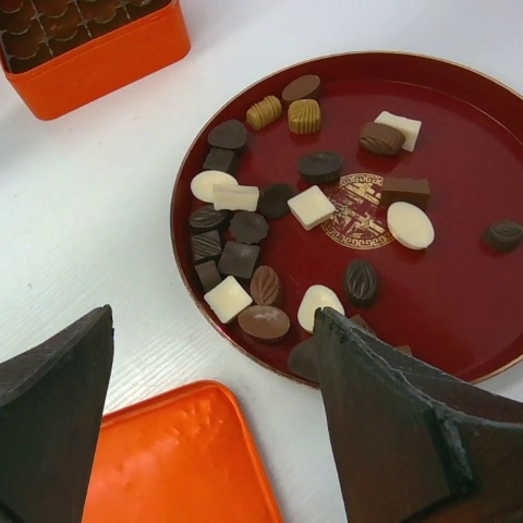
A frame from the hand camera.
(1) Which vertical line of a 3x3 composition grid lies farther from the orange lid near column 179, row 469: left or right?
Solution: Right.
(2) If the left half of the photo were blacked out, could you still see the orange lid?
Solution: No.
